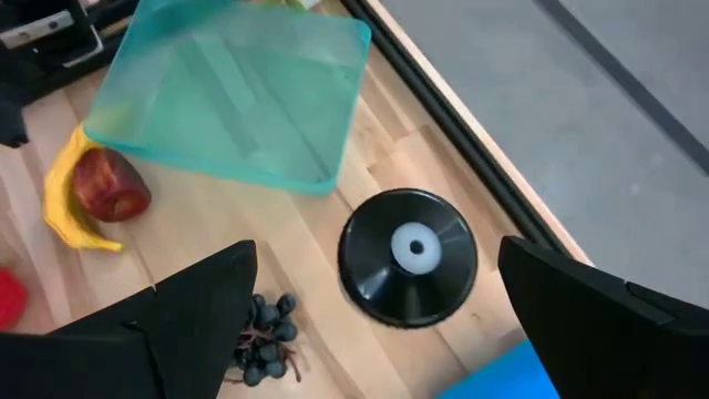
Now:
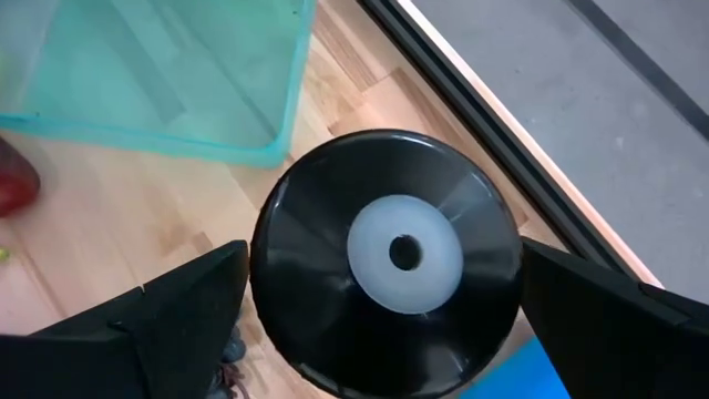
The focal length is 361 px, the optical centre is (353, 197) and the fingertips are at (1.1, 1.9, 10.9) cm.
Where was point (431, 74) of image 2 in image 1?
[451, 132]
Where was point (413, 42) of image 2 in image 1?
[438, 106]
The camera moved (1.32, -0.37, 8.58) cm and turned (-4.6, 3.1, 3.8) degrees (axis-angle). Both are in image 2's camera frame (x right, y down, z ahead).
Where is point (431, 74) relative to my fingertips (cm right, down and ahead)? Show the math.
Same point in image 1: (451, 132)
Lens distortion: small
Corrected for the turn = (451, 132) rotated by (4.6, -3.1, -3.8) degrees = (426, 97)
Parallax in y = 97 - 74 = 23 px
Pixels from centre = 97 - 197 = -100 px
Depth = (focal length * move down - pixels from centre * move ahead) / parallax = (361 * (-0.37) - (-100) * 8.58) / 23 = (-133.57 - (-858)) / 23 = 724.43 / 23 = 31.5 cm
Right of the camera = (x - centre x) * depth / focal length = (431 - 353) * 31.5 / 361 = 6.8 cm
Down from the camera = (y - centre y) * depth / focal length = (74 - 197) * 31.5 / 361 = -10.7 cm
Offset = (right, down, depth) - fingertips = (6.8, -10.7, 31.5) - (1.1, 1.9, 10.9) = (5.7, -12.6, 20.6) cm
Would closing now pinch that exact spot? no
